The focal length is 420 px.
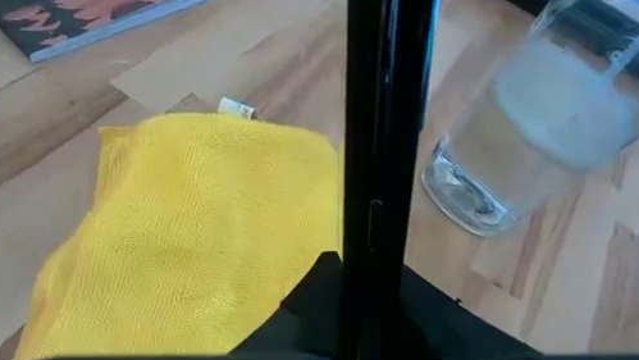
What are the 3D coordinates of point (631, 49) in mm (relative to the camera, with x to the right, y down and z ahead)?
(137, -57, 182)

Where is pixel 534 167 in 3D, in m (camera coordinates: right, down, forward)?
(0.124, -0.007, 0.238)

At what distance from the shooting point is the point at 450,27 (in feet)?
1.38

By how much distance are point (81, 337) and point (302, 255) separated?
0.12 m

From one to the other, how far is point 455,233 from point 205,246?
167mm

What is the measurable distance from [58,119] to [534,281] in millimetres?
329

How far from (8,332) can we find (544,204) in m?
0.35

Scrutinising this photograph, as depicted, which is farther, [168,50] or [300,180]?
[168,50]

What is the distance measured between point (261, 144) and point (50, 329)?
0.14 meters

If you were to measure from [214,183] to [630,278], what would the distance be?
1.005 feet

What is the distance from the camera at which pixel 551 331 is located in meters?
0.26

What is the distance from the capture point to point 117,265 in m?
0.21

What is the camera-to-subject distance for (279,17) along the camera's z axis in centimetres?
36.6

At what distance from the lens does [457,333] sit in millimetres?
64

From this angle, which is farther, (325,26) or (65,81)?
(325,26)

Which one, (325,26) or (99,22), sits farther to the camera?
(325,26)

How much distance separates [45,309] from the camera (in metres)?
0.19

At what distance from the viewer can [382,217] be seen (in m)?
0.07

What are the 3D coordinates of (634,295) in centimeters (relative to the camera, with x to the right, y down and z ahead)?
(22.9, 8.4, 29.2)

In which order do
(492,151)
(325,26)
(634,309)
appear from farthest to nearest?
(325,26) > (634,309) > (492,151)

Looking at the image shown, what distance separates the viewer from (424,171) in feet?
0.99

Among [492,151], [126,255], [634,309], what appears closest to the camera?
[126,255]

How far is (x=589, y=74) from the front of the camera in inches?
7.64
